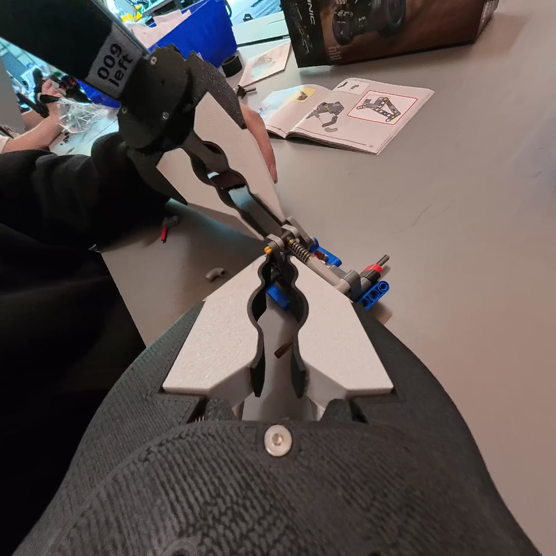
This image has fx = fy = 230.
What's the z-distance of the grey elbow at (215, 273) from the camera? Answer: 8.7 inches
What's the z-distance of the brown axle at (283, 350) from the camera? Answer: 6.3 inches
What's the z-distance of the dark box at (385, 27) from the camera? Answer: 11.5 inches
